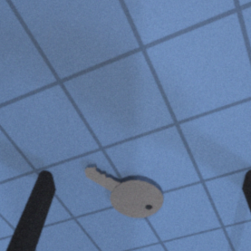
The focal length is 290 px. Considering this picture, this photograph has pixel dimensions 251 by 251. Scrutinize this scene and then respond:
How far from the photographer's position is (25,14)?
11.1 cm

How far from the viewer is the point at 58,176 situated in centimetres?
15.6

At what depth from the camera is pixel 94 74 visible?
4.80 inches

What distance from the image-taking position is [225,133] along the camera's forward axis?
5.18 inches

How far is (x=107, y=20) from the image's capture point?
0.109m

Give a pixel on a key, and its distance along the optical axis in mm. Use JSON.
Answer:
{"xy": [129, 192], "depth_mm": 153}

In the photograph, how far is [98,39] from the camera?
11.3cm

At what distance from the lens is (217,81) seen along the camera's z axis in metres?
0.118
